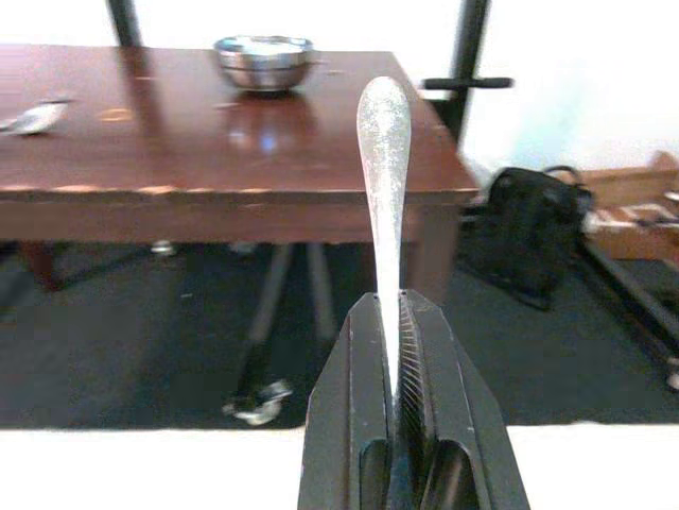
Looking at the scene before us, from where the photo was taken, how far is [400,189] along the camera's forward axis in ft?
0.361

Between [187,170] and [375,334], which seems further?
[187,170]

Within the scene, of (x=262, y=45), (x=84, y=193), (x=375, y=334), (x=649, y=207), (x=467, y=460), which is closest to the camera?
(x=467, y=460)

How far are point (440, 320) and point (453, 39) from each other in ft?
4.169

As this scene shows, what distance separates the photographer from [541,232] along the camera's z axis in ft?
3.762

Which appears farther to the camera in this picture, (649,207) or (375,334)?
(649,207)

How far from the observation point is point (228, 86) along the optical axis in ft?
2.179

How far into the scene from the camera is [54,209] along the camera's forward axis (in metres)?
0.402

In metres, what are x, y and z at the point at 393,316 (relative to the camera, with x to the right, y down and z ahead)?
(0.012, 0.014, 0.095)

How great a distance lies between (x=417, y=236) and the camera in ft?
1.431

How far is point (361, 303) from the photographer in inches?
3.76

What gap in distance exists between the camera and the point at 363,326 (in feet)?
0.286

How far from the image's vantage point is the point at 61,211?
0.403 metres

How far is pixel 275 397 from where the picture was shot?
863 mm

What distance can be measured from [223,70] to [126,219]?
0.310 metres

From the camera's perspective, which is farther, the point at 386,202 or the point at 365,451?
the point at 386,202

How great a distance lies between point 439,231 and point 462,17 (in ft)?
2.701

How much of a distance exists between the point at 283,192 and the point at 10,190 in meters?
0.249

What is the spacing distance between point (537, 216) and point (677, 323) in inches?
15.37

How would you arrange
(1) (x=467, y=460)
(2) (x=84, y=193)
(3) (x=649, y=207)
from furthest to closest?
(3) (x=649, y=207), (2) (x=84, y=193), (1) (x=467, y=460)

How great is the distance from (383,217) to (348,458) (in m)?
0.059

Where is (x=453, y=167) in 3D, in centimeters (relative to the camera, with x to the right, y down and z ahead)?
(11.7, -8.6, 44.3)

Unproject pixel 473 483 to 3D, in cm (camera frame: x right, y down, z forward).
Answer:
(1.9, 3.3, 6.0)
